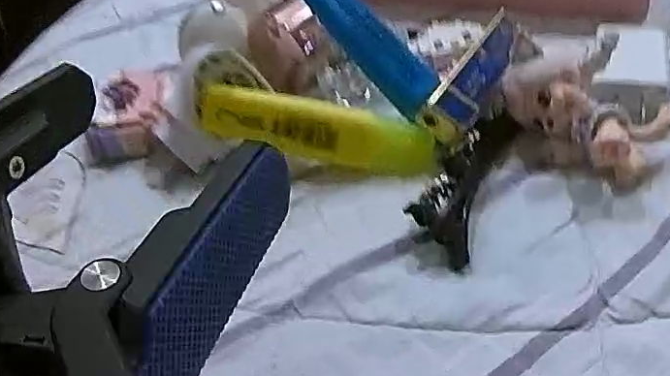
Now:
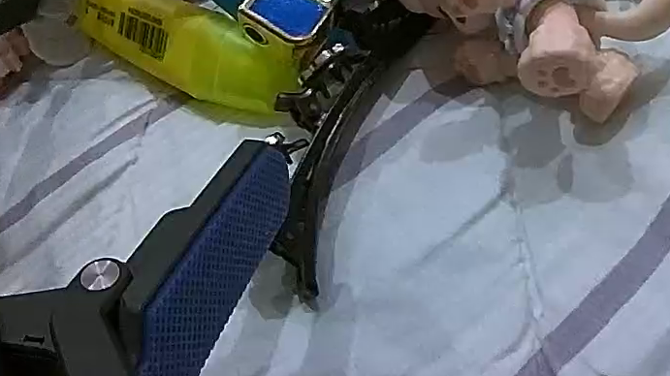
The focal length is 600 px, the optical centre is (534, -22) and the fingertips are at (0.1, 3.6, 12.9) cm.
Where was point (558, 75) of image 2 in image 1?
[611, 151]
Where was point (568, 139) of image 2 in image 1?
[608, 193]
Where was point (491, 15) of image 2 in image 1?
[571, 122]
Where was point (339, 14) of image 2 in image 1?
[477, 117]
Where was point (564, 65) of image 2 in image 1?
[616, 146]
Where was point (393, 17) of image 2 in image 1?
[502, 123]
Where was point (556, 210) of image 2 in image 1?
[604, 226]
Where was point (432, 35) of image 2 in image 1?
[523, 136]
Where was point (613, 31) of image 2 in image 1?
[635, 138]
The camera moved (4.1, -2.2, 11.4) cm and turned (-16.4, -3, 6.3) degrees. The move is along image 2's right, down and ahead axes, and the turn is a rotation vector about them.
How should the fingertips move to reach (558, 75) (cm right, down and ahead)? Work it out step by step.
In image 1: (611, 151)
Lens distortion: too large to triangulate
Depth by eye ≈ 12.3 cm
Right of the camera = (x - centre x) × depth / focal length = (558 - 534) × 12.3 / 600 = 0.5 cm
Down from the camera = (y - centre y) × depth / focal length = (75 - (-22)) × 12.3 / 600 = 2.0 cm
Offset = (right, down, depth) - fingertips = (0.5, 2.0, 12.3) - (0.1, 3.6, 12.9) = (0.4, -1.6, -0.6) cm
Between the fingers? maybe
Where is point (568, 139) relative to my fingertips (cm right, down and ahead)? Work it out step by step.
In image 1: (608, 193)
Lens distortion: too large to triangulate
Depth by eye ≈ 13.4 cm
Right of the camera = (x - centre x) × depth / focal length = (568 - 534) × 13.4 / 600 = 0.8 cm
Down from the camera = (y - centre y) × depth / focal length = (139 - (-22)) × 13.4 / 600 = 3.6 cm
Offset = (right, down, depth) - fingertips = (0.8, 3.6, 13.4) - (0.1, 3.6, 12.9) = (0.7, 0.0, 0.5) cm
Between the fingers? yes
